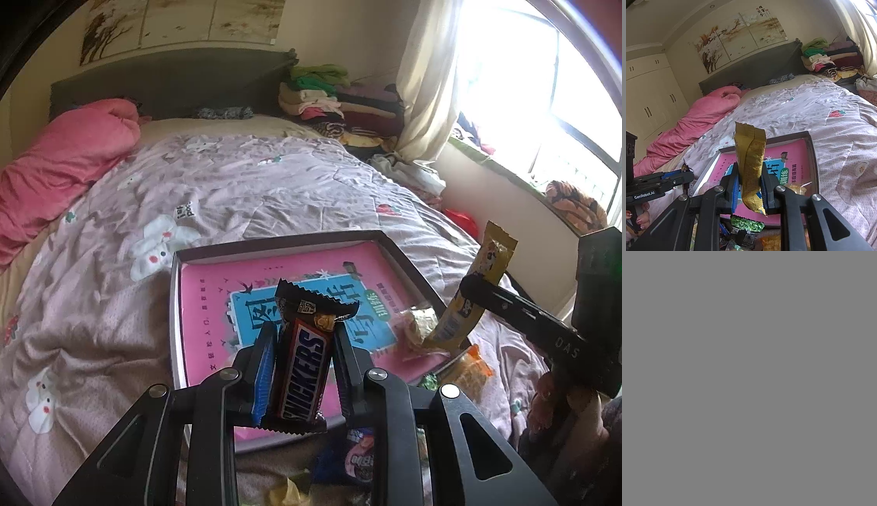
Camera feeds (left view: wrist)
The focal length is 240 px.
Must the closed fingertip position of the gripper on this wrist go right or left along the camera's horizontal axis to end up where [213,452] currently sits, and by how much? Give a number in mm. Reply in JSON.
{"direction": "left", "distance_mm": 23}

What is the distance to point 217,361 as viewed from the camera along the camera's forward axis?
20.4cm

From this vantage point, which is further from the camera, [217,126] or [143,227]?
[217,126]

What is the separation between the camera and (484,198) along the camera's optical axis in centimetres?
128.9

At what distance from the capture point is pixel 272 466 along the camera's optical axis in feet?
0.450

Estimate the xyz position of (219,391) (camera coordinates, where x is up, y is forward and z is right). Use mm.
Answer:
(-41, 68, -28)

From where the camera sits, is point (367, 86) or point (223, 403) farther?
point (367, 86)

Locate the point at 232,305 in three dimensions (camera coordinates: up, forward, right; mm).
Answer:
(-42, 257, -83)

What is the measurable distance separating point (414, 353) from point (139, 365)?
0.283 m

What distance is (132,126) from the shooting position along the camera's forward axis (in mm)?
677

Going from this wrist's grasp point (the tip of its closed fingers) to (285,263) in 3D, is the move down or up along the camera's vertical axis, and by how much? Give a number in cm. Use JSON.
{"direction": "up", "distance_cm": 3.9}

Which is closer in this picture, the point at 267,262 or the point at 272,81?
the point at 267,262

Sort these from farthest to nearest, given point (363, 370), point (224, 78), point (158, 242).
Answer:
point (224, 78) → point (158, 242) → point (363, 370)

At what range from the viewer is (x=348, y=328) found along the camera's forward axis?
25.7 cm

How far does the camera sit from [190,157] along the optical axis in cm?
59.7

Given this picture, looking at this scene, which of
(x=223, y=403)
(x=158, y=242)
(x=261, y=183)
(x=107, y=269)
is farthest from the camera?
(x=261, y=183)

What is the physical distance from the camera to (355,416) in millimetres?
65

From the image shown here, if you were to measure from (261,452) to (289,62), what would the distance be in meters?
2.239

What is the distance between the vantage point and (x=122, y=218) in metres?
0.334

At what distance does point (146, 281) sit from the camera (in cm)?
23.5

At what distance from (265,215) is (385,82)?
212.2 centimetres

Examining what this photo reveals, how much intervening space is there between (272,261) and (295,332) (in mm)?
212

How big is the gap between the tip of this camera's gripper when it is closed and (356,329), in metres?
0.143

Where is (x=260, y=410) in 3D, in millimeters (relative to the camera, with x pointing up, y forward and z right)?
(-50, 72, -16)

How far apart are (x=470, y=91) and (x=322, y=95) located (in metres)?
1.424

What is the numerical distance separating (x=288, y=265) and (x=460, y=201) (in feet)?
5.554

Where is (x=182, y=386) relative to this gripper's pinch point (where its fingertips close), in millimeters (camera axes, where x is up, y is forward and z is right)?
(-67, 37, -105)
